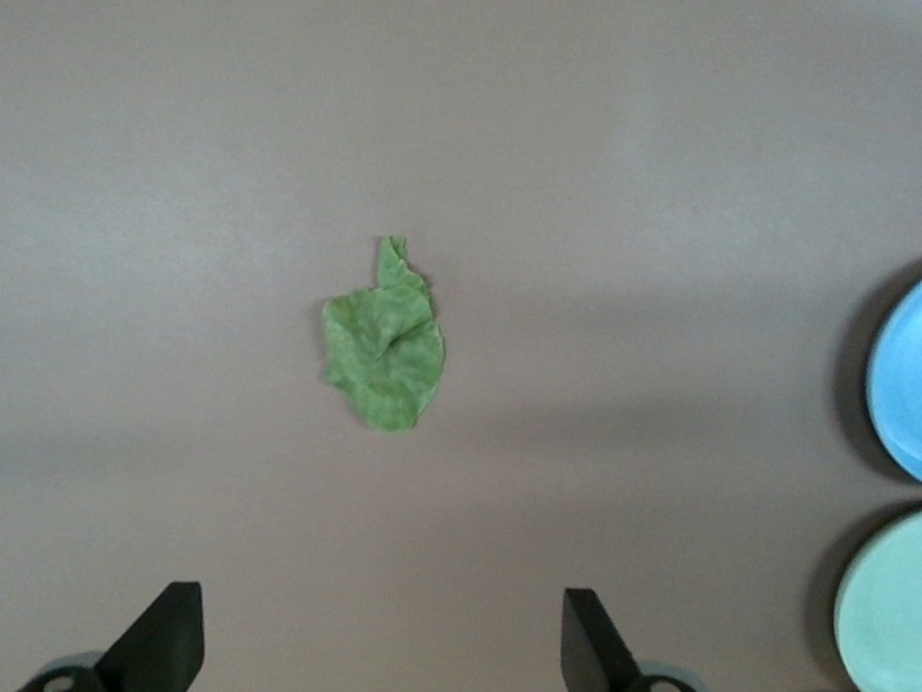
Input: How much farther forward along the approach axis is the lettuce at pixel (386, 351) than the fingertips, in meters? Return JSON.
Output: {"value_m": 0.321}
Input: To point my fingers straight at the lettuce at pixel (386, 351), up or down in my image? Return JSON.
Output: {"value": "up"}
